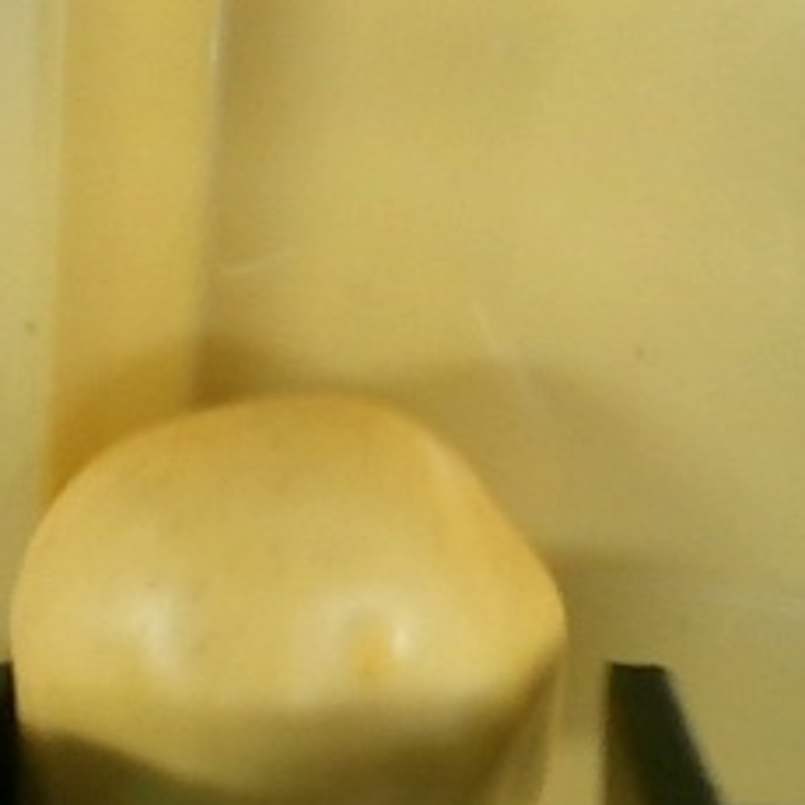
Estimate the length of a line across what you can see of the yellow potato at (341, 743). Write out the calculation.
Actual size ≈ 5.8 cm
Edges: (22, 743), (551, 743)
Size in pixels = 551 - 22 = 529 px
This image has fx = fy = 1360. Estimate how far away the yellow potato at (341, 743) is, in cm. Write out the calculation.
Depth = focal length × actual size / size in pixels = 1360 × 5.8 / 529 = 14.9 cm
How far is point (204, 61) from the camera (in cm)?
17.1
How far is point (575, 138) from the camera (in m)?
0.167
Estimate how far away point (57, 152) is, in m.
0.164
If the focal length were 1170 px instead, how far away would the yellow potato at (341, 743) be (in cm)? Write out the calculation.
Depth = focal length × actual size / size in pixels = 1170 × 5.8 / 529 = 12.8 cm
